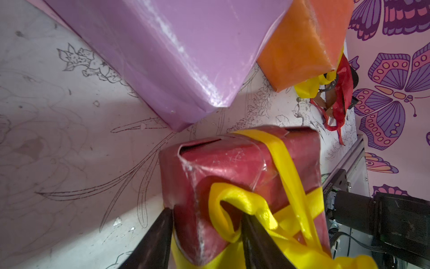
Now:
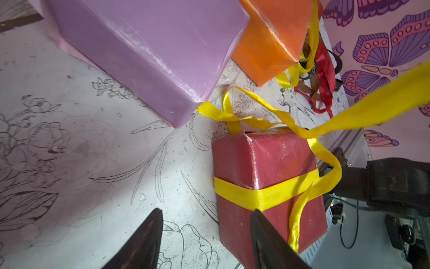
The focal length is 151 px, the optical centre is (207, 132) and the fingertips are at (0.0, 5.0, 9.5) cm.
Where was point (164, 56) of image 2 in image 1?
[174, 21]
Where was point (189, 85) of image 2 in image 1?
[208, 78]
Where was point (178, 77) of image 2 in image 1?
[193, 61]
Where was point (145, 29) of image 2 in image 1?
out of view
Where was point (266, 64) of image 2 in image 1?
[293, 66]
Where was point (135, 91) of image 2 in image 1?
[123, 73]
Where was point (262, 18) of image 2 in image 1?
[305, 4]
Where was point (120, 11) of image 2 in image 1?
out of view
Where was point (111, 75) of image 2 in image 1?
[89, 44]
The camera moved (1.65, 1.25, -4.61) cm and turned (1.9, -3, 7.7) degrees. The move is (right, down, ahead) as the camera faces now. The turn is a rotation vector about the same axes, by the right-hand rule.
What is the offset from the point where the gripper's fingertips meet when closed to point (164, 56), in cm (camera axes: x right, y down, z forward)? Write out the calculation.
In image 1: (174, 21)
Lens distortion: small
Corrected for the turn = (174, 21) rotated by (-1.9, 3, -7.7) degrees = (169, 34)
Parallax in y = 34 - 56 = -22 px
Pixels from centre = 34 - 132 = -98 px
Depth = (focal length · move down - pixels from centre · move ahead) / parallax = (151 · 1.25 - (-98) · (-4.61)) / (-22) = (188.75 - 451.78) / (-22) = -263.03 / (-22) = 12.0 cm
Right of the camera ≈ -3.5 cm
Down from the camera ≈ -5.6 cm
From the fingertips = (right, down, depth) - fingertips = (-3.5, -5.6, 12.0) - (0.0, 5.0, 9.5) = (-3.5, -10.6, 2.5) cm
If I closed now, would that point be between the fingertips? no
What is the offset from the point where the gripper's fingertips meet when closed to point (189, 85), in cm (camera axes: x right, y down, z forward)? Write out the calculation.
In image 1: (208, 78)
Lens distortion: small
Corrected for the turn = (208, 78) rotated by (-1.9, 3, -7.7) degrees = (209, 83)
Parallax in x = 209 - 189 = 20 px
Pixels from centre = 209 - 207 = 2 px
Depth = (focal length · move right - pixels from centre · move ahead) / parallax = (151 · 1.65 - 2 · (-4.61)) / 20 = (249.15 - (-9.22)) / 20 = 258.37 / 20 = 12.9 cm
Right of the camera ≈ -1.6 cm
Down from the camera ≈ -3.7 cm
From the fingertips = (right, down, depth) - fingertips = (-1.6, -3.7, 12.9) - (0.0, 5.0, 9.5) = (-1.6, -8.7, 3.4) cm
If I closed now, would that point be between the fingertips? no
